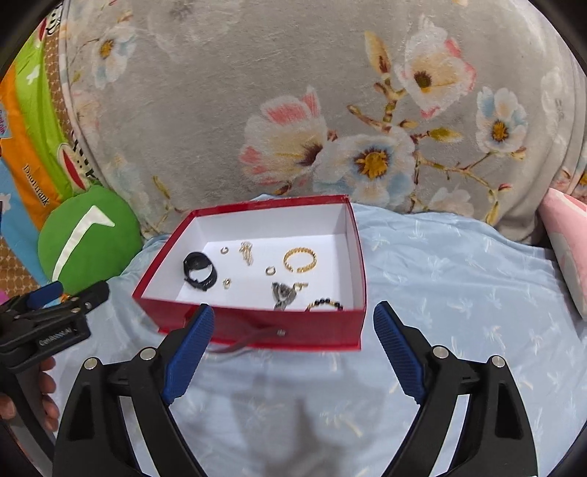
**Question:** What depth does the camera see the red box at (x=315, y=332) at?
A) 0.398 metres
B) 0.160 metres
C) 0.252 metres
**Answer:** C)

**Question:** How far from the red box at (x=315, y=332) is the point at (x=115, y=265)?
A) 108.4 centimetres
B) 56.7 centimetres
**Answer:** B)

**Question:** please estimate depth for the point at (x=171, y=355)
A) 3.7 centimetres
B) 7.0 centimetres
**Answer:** B)

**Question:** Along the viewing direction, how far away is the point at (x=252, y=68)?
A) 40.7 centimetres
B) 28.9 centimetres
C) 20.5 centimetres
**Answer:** B)

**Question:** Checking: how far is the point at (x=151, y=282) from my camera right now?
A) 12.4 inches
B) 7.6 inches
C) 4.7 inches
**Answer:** A)

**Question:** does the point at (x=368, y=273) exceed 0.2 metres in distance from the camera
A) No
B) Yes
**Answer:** B)

